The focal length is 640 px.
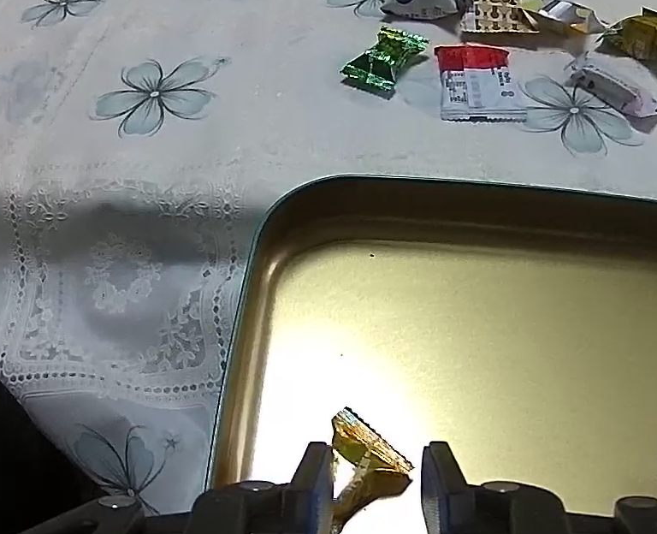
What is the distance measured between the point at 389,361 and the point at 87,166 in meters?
0.199

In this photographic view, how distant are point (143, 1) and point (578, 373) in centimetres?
40.2

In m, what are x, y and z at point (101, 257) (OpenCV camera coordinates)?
(-0.121, -0.006, 0.327)

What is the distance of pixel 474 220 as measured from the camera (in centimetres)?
27.3

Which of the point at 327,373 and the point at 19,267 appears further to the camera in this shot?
the point at 19,267

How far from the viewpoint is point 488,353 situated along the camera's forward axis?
9.70 inches

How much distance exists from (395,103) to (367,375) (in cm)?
17.8

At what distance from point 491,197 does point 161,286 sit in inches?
6.63

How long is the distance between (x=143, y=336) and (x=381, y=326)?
0.427 feet

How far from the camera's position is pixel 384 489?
21.1 cm

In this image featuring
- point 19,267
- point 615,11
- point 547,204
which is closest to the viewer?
point 547,204

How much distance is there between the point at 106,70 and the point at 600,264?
0.319 metres

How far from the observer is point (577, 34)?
0.388 meters

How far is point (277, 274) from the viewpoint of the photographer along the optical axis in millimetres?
267

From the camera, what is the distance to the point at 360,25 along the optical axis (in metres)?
0.411

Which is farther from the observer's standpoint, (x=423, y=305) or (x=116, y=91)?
(x=116, y=91)

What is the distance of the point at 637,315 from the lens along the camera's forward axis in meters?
0.256

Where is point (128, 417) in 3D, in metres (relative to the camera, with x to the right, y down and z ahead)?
(-0.095, 0.069, 0.286)

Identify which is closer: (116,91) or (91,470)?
(91,470)

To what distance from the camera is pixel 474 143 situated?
33.3 cm

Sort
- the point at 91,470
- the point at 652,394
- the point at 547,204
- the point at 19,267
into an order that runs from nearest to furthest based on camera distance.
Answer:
the point at 652,394 < the point at 547,204 < the point at 91,470 < the point at 19,267

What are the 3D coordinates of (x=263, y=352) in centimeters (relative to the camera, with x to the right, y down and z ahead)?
(-2.6, 3.3, 24.6)

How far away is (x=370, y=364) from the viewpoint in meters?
0.244
